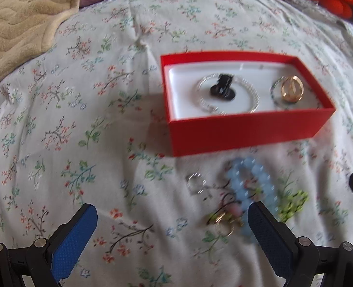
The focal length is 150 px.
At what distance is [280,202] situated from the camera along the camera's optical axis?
146mm

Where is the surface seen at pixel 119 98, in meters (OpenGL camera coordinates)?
(-0.071, 0.057, -0.209)

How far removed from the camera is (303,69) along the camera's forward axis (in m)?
0.167

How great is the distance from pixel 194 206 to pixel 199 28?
0.300m

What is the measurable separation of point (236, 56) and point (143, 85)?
0.123 meters

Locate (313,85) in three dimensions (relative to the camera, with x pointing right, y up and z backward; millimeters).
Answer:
(164, 71, -157)

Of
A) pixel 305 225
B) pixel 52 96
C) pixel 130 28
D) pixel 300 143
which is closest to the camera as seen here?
pixel 305 225

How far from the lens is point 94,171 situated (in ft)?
0.544

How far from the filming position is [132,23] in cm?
27.5

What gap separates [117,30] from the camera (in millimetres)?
274

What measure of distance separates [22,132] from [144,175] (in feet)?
0.796

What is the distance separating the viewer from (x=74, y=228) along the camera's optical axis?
73mm

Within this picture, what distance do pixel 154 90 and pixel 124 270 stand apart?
0.205m

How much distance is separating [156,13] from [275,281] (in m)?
0.444

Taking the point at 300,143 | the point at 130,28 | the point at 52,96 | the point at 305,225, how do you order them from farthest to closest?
the point at 130,28
the point at 52,96
the point at 300,143
the point at 305,225

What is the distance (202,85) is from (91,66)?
0.192 meters

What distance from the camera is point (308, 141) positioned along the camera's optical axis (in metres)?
0.172

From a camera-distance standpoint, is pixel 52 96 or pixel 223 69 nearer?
pixel 223 69

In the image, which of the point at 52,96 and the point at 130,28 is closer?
the point at 52,96

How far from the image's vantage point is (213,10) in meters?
0.289

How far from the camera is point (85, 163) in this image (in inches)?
6.71

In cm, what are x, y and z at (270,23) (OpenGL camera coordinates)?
(21.2, 27.0, -28.6)

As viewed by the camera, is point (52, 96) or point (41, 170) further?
point (52, 96)
